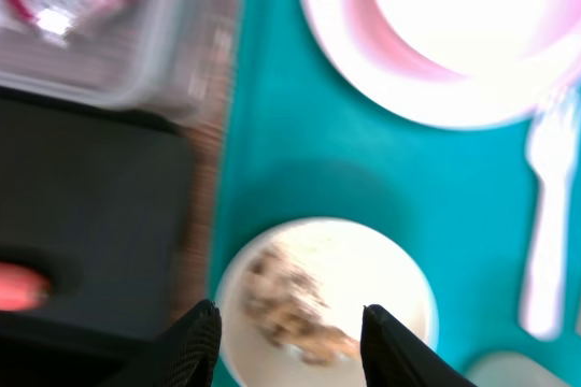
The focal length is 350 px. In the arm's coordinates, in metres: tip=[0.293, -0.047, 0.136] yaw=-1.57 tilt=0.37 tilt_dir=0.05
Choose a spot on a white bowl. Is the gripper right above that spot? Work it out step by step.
White bowl: at (382, 280)
Where the gripper would land: (294, 230)
Offset right in the picture ≈ 0.055 m
Offset up in the picture ≈ -0.029 m
Picture right, in the arm's axes = (cos(yaw), sin(yaw)) = (cos(-1.57), sin(-1.57)) = (0.001, -1.000)
Picture up, in the arm's axes = (-sin(yaw), cos(yaw)) = (1.000, 0.001)
Move = offset right × picture right + offset up × picture up = 0.055 × (0.001, -1.000) + (-0.029) × (1.000, 0.001) = (-0.029, -0.055) m
Goal = tip + move = (0.293, -0.047) + (-0.029, -0.055) = (0.264, -0.102) m
Distance to move = √((-0.029)² + (-0.055)²) = 0.062 m
Lined up (within 0.02 m)? 0.062 ≥ 0.02, so no
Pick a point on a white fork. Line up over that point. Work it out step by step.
White fork: at (556, 127)
Where the gripper would land: (294, 230)
Offset right in the picture ≈ 0.161 m
Offset up in the picture ≈ 0.065 m
Picture right, in the arm's axes = (cos(yaw), sin(yaw)) = (cos(-1.57), sin(-1.57)) = (0.001, -1.000)
Picture up, in the arm's axes = (-sin(yaw), cos(yaw)) = (1.000, 0.001)
Move = offset right × picture right + offset up × picture up = 0.161 × (0.001, -1.000) + 0.065 × (1.000, 0.001) = (0.065, -0.161) m
Goal = tip + move = (0.293, -0.047) + (0.065, -0.161) = (0.358, -0.208) m
Distance to move = √(0.065² + (-0.161)²) = 0.174 m
Already lined up (within 0.02 m)? 0.174 ≥ 0.02, so no
